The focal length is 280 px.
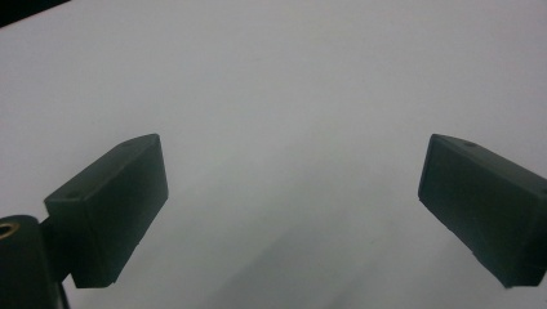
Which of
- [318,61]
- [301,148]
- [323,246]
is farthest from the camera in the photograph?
[318,61]

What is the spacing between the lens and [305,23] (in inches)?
9.44

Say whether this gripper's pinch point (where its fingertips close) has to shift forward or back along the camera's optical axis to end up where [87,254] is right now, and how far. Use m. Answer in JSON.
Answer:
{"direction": "back", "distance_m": 0.048}

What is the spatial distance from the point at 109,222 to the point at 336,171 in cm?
11.1

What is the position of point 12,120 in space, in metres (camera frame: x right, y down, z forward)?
(-0.209, -0.028, 0.222)

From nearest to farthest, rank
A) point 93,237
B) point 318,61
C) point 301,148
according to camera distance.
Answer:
point 93,237, point 301,148, point 318,61

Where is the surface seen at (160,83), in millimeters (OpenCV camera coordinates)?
(-89, -57, 219)

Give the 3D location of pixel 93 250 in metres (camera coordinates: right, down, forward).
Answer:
(-0.041, 0.022, 0.064)

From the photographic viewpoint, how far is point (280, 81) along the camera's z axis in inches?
7.89

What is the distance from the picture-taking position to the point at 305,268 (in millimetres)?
125

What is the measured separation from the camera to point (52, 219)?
0.061 m

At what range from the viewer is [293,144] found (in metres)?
0.166

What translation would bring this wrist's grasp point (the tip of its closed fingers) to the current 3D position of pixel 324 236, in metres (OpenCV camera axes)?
(0.014, 0.037, 0.021)

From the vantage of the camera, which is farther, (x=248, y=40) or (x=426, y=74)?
(x=248, y=40)

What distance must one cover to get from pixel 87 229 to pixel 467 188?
95 mm

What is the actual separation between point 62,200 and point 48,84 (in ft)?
0.822

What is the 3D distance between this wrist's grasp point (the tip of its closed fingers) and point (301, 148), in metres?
0.052

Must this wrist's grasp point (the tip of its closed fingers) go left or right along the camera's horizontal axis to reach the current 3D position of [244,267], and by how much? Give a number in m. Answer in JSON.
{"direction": "left", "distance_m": 0.023}

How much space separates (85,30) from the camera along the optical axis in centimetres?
29.4

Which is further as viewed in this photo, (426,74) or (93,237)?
(426,74)

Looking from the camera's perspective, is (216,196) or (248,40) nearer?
(216,196)

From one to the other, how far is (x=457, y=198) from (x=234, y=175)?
110 millimetres

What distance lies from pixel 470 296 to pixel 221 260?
0.106 meters

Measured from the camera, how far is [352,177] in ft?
0.485

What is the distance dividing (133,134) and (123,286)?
10.1 cm

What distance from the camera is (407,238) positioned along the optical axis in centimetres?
12.6

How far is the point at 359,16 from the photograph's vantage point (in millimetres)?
236
